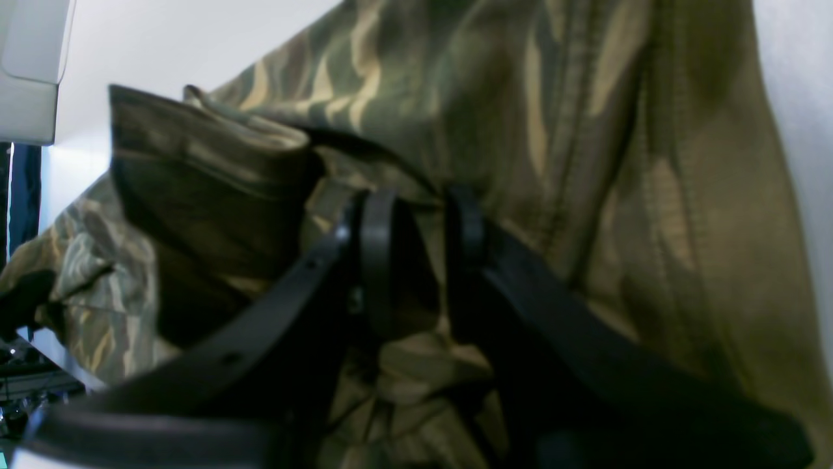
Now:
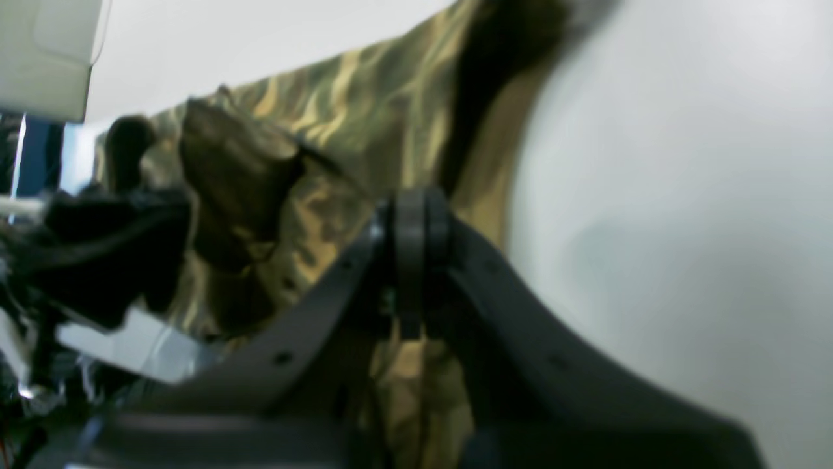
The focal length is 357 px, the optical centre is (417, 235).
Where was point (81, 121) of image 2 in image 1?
[51, 141]
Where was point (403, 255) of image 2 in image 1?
on the gripper
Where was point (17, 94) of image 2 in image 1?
out of view
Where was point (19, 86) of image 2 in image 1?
out of view
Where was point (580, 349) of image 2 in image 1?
on the gripper
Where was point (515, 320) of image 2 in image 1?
on the gripper
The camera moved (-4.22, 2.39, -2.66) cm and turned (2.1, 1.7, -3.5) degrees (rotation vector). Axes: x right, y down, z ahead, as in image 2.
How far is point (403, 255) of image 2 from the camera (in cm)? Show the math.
Same point in image 1: it moves with the camera, so can't triangulate
Estimated depth ≈ 9.1 cm
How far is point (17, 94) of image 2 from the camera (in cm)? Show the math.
Same point in image 1: out of view, so can't triangulate
Estimated depth ≈ 56.8 cm
